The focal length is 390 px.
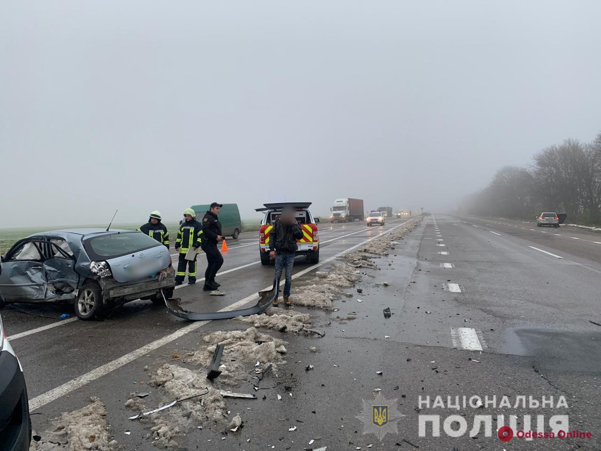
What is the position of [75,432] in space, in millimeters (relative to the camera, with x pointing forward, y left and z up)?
(3109, 1785, -1647)

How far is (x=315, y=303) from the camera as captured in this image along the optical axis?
23.6ft

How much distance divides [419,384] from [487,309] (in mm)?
3616

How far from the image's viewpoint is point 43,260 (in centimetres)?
696

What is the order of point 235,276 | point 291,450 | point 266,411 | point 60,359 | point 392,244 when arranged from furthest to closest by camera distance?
point 392,244
point 235,276
point 60,359
point 266,411
point 291,450

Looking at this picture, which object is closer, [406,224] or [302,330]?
[302,330]

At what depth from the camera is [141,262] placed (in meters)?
6.82

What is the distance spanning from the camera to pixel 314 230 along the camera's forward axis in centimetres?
1257

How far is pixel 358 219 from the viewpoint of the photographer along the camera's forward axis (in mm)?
68312

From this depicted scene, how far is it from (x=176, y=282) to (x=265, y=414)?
695cm

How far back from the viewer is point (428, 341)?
5.24 metres

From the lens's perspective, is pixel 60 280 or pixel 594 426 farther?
pixel 60 280

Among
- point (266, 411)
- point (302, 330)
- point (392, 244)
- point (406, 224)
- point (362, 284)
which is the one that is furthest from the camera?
point (406, 224)

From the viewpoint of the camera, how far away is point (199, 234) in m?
9.09

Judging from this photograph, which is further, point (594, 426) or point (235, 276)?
point (235, 276)

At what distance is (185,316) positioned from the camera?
247 inches

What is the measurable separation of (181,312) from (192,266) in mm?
3442

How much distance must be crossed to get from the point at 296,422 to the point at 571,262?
1302 cm

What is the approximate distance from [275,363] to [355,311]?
2.66 meters

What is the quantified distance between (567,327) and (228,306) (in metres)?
5.45

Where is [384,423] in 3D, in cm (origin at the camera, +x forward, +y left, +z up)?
(327, -70, -166)

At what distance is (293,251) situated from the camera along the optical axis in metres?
7.18

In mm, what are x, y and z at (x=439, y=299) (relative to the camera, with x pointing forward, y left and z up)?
(7801, -2774, -1464)
